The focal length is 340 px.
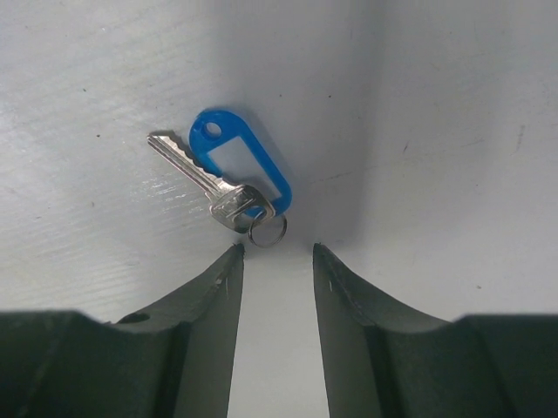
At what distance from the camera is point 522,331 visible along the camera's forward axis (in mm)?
32

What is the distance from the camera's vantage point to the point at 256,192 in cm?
13.1

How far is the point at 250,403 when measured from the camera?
235 mm

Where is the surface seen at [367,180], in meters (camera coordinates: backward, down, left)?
(-0.133, -0.013, -0.034)

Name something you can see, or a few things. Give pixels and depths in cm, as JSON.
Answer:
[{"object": "blue key", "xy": [236, 178], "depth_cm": 12.9}]

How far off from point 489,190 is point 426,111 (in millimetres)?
49

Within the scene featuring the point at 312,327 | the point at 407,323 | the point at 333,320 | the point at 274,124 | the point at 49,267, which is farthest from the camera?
the point at 312,327

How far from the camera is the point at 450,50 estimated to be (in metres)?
0.107

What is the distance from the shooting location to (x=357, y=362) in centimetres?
6.6

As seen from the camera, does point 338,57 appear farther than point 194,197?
No

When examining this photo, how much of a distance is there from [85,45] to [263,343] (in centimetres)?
16.3

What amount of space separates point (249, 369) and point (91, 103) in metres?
0.171

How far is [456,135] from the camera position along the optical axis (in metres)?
0.124

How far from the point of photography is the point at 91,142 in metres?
0.117

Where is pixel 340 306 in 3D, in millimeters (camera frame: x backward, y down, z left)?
(-85, 23, -15)

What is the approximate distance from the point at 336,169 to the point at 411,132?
0.097ft

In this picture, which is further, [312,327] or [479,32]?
[312,327]

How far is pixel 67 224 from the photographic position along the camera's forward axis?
137 millimetres
